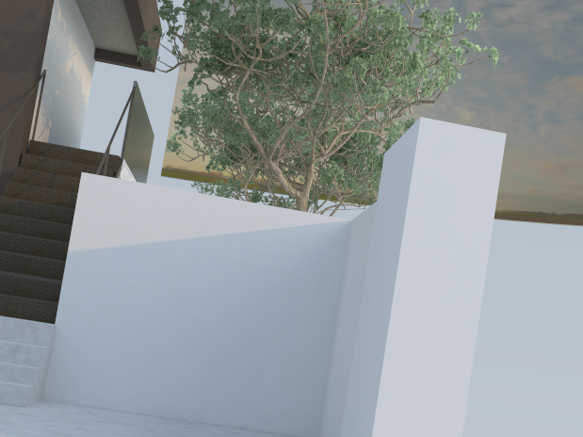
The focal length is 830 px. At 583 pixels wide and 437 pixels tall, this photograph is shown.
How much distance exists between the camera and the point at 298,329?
8.32m

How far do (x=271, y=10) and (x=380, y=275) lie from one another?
18.5ft

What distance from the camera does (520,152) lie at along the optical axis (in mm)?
21102

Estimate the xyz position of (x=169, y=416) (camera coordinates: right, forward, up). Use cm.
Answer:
(-120, 810, -195)

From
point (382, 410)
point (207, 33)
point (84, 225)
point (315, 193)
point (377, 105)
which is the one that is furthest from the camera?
point (315, 193)

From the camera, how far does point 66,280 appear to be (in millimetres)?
8183

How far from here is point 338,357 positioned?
779 cm

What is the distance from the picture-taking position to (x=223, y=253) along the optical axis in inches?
329

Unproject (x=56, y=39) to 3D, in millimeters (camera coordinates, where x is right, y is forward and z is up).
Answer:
(-3101, 11465, 2359)

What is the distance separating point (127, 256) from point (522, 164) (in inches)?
586

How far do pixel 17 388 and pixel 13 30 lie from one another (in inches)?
202

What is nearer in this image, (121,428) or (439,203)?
(439,203)

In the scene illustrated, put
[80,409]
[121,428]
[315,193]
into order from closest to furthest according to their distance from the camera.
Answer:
[121,428], [80,409], [315,193]

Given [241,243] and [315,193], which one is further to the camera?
[315,193]

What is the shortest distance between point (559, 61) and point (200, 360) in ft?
52.4

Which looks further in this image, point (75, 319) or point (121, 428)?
point (75, 319)

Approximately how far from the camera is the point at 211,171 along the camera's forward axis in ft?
75.2

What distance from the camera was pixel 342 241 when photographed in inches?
334

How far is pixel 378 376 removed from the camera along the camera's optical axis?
14.4 ft

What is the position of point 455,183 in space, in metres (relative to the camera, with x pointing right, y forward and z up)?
(0.89, 4.50, 0.19)

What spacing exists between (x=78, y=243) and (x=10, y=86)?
10.6 feet

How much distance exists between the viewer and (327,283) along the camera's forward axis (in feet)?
27.6

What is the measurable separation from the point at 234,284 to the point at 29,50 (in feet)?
14.5
